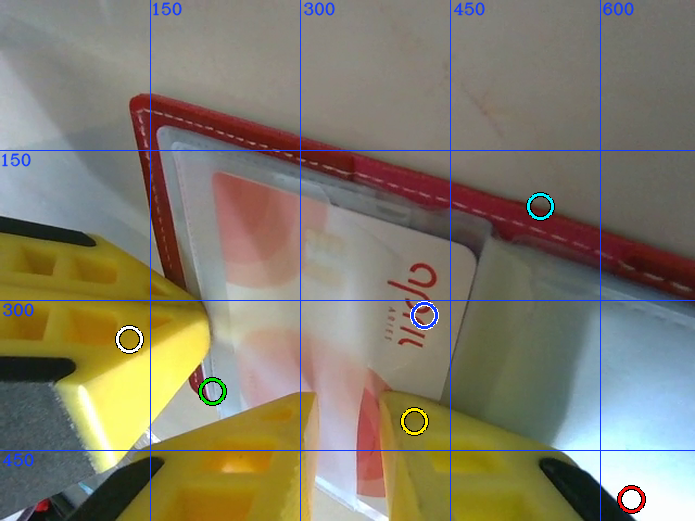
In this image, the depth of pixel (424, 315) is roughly 7.7 cm.
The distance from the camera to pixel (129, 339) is 9.3 cm.
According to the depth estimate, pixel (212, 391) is 13.5 cm from the camera.
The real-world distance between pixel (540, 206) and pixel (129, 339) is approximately 8.6 cm.
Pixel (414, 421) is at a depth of 7.6 cm.
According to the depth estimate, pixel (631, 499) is 7.0 cm from the camera.
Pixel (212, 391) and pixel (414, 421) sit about 8.1 cm from each other.
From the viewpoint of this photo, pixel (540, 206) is 6.2 cm away.
